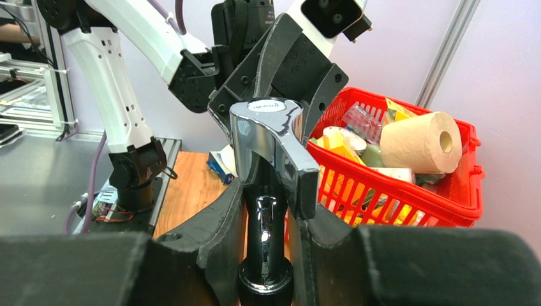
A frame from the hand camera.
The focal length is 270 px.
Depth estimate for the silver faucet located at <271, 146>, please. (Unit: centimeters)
9.3
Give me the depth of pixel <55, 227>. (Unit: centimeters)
47.5
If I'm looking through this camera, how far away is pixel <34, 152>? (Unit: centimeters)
64.9
